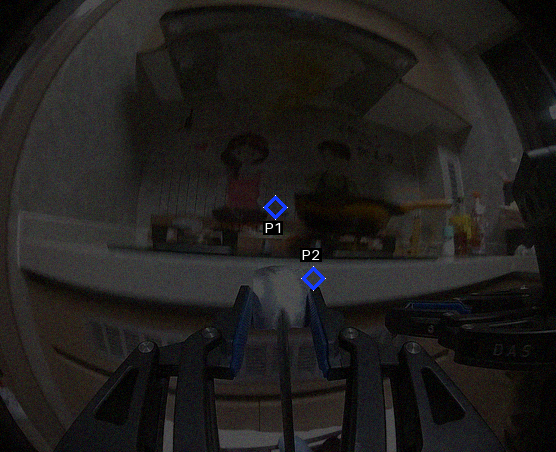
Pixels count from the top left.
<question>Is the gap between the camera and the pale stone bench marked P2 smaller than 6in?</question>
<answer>Nope.</answer>
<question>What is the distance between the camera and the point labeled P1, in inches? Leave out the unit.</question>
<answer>33.7</answer>
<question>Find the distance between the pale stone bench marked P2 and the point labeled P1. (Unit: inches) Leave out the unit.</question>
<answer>24.7</answer>
